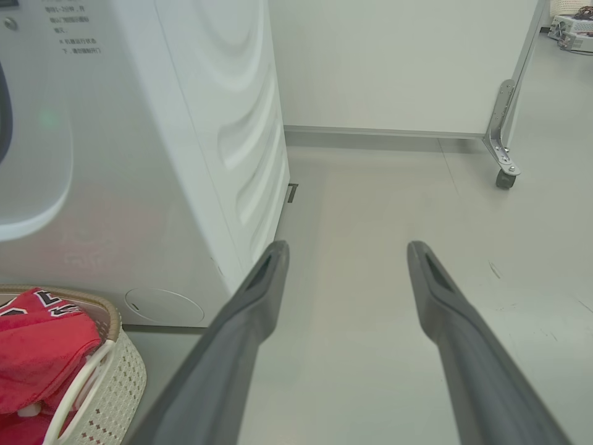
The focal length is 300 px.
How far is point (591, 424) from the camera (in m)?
0.406
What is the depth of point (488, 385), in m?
0.061
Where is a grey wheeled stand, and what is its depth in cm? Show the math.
Pixel: (504, 181)
Edges: (498, 94), (503, 188)
Apparent span = √((503 − 498)² + (188 − 94)²) = 94 px
Physical span ≈ 25.6 cm
Distance from the camera = focal length × physical span / apparent span = 300 × 25.6 / 94 = 81.7 cm
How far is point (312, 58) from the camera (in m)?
0.768
